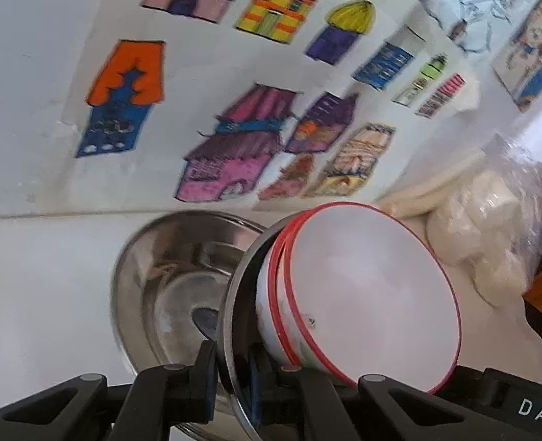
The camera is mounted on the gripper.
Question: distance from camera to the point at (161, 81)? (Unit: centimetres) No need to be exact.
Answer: 20cm.

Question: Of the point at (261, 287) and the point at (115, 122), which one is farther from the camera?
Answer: The point at (115, 122).

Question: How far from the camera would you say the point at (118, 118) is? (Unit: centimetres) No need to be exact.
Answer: 20cm.

